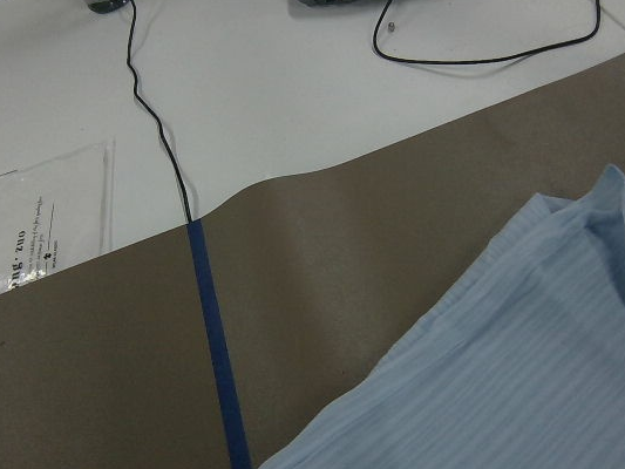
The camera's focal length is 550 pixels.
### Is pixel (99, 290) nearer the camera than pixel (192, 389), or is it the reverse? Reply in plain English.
Pixel (192, 389) is nearer.

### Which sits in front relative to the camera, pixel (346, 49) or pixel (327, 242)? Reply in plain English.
Pixel (327, 242) is closest.

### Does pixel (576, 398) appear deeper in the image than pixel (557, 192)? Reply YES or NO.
NO

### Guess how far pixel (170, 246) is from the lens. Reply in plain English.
I'd say 35 cm.

